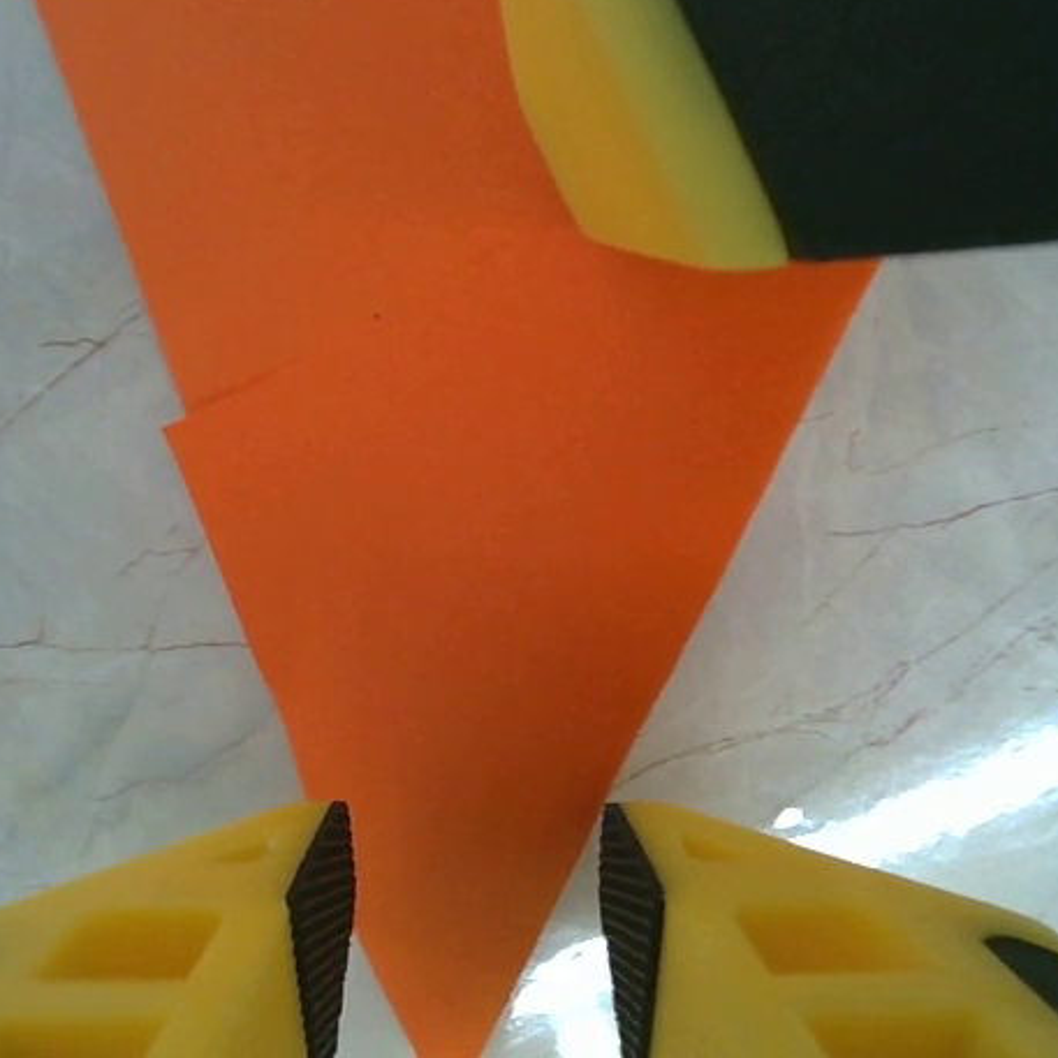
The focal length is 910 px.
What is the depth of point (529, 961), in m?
0.115
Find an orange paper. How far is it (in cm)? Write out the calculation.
Position in the image: (478, 443)
Endpoints: (204, 518), (854, 266)
Size in the image = sqrt((854 - 204)^2 + (518 - 266)^2) = 697 px
True size: about 8.6 cm
Depth = focal length * true size / size in the image = 910 * 8.6 / 697 = 11.2 cm
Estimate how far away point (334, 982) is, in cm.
8.4
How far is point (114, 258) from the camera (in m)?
0.116
